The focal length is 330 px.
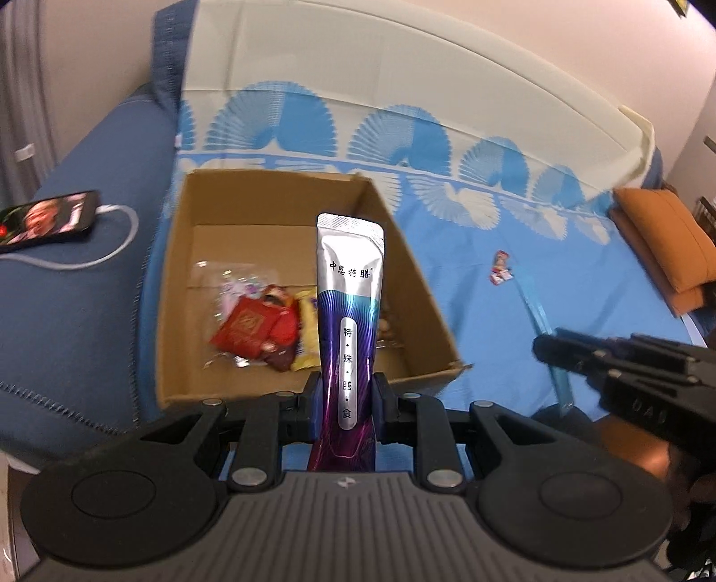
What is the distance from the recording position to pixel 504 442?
71mm

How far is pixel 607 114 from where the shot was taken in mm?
764

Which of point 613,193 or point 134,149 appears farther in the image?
point 613,193

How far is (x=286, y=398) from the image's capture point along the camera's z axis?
10.3cm

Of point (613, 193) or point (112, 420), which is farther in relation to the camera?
point (613, 193)

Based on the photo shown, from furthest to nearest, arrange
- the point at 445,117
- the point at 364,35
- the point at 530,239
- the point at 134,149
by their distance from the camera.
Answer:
the point at 530,239, the point at 445,117, the point at 364,35, the point at 134,149

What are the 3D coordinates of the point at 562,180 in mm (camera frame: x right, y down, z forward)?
(704, -392, 883)

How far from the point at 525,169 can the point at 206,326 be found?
925 mm

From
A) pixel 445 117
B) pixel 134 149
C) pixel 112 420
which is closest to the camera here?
pixel 112 420

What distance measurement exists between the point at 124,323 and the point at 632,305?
113.5cm

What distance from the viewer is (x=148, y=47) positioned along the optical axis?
0.543 m

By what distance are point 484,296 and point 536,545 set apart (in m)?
0.589

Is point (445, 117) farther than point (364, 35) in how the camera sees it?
Yes

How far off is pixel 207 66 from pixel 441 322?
0.634 m

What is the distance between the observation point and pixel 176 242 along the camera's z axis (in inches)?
13.82

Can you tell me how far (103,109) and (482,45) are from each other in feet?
3.363

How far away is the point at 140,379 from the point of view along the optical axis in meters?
0.327

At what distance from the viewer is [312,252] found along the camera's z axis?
0.514 m

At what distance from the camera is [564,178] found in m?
0.881

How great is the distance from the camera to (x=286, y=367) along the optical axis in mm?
370

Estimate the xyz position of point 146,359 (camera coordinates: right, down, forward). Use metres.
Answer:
(-0.248, 0.073, 0.349)

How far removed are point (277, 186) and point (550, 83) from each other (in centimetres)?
84.8

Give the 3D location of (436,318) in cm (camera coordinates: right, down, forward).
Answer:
(9.5, 2.1, 35.3)
